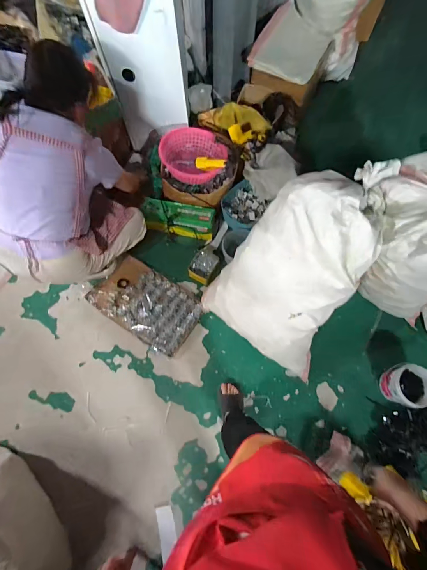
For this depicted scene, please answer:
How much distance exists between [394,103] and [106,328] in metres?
2.160

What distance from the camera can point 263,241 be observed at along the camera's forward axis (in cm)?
109.7

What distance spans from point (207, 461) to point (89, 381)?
25.19 inches

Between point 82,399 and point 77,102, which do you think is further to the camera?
point 82,399

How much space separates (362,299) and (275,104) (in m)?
1.227

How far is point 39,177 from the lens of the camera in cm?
99.2

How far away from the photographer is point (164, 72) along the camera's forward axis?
1.266 metres

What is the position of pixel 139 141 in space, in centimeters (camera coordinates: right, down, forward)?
(-38.7, -75.1, 157.8)

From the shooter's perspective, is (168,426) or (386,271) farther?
(168,426)

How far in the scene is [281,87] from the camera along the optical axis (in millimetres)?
1678

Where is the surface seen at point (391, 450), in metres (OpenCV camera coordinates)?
(0.757, 0.704, 1.139)

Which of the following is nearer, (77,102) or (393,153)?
(77,102)

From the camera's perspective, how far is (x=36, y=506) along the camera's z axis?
102.9cm

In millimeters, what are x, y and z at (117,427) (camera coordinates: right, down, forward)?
(-428, 635, 1260)

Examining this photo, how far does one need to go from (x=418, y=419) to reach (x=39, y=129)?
177.3 cm

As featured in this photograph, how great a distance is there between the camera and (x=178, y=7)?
1.677 m

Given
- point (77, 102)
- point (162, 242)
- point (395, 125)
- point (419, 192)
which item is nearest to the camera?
point (419, 192)

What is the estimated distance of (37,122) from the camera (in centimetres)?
94.4

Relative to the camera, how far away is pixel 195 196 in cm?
143.5

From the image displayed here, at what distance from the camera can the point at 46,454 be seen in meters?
1.218

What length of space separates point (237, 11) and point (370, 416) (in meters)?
1.880

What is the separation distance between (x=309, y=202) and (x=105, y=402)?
46.91 inches

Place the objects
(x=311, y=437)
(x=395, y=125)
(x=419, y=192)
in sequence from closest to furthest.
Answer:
(x=419, y=192) → (x=311, y=437) → (x=395, y=125)
